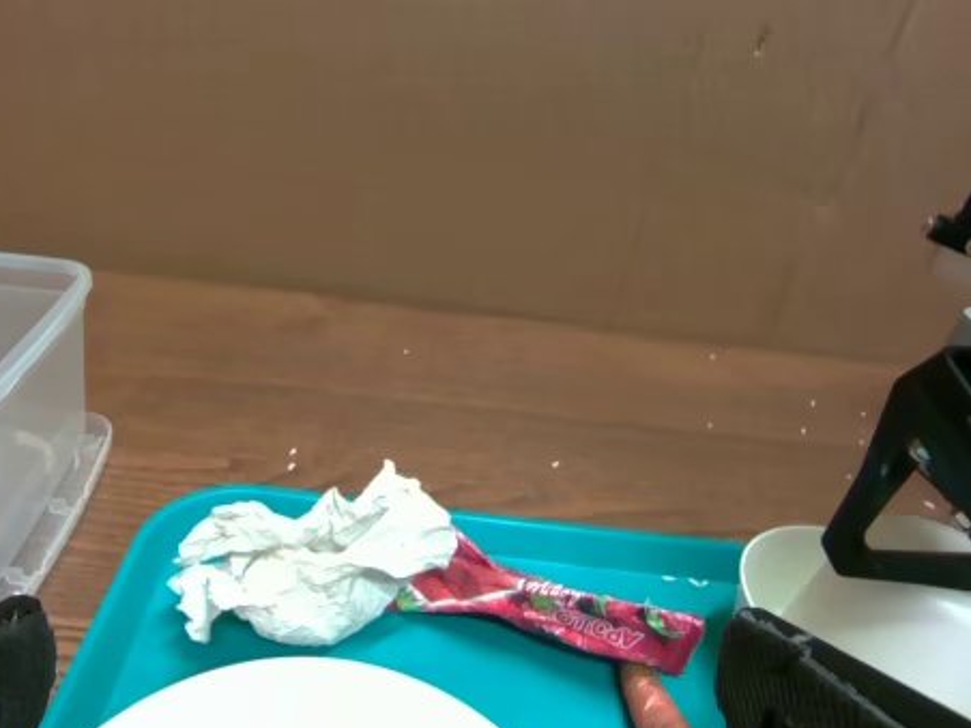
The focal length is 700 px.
Robot, is the red wrapper at (617, 630) under 0.1 m from your finger tips? -> No.
how far sideways is the white cup at (948, 641) from the tool tip -> 0.193 m right.
Report the white cup at (948, 641)'s offset above or below the gripper's aim line in the gripper's frame. -> 0.110 m down.
